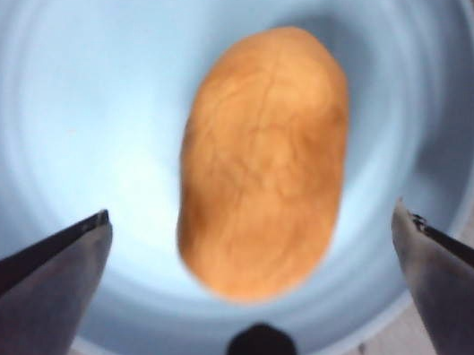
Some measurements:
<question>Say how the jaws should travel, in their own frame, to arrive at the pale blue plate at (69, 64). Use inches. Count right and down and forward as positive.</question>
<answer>(-3.0, -1.7, 2.3)</answer>
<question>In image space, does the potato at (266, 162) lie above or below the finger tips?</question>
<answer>Above</answer>
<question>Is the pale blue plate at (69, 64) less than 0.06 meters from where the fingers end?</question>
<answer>No</answer>
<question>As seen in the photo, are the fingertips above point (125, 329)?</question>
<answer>Yes</answer>
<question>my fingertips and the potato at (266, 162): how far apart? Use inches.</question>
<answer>1.1</answer>
